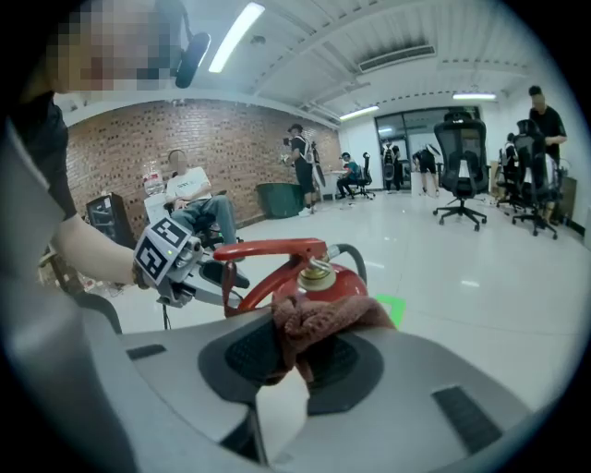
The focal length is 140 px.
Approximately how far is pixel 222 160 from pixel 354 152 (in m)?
4.310

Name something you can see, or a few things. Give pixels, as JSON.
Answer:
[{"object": "cloth", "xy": [319, 319]}]

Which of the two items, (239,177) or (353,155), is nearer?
(239,177)

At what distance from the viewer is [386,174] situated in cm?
333.5

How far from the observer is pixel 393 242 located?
972mm

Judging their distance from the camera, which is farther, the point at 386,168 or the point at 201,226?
the point at 386,168

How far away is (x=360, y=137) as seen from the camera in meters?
3.934

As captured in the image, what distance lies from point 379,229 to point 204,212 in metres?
1.680

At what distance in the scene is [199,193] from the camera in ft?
4.143

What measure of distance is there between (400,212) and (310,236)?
1.353 m

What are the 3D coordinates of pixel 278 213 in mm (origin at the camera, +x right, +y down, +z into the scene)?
(-302, -381, 2562)

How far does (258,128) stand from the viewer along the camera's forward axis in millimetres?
2383

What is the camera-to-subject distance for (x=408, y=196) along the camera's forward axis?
271.3cm

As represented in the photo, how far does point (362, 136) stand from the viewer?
12.752ft

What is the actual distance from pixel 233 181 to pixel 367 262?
7.793 feet

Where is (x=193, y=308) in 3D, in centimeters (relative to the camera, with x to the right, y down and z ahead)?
(-60.8, 44.4, 67.1)

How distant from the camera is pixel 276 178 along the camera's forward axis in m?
2.873
